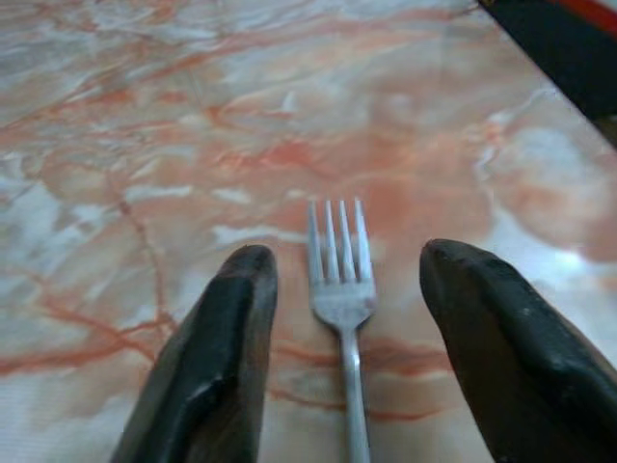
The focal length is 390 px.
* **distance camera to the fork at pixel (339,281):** 5.8 in
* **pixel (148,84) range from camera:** 12.6 in
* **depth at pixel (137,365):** 5.2 in
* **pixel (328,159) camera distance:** 8.3 in
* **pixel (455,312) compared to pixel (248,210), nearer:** pixel (455,312)
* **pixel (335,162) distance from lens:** 8.2 in
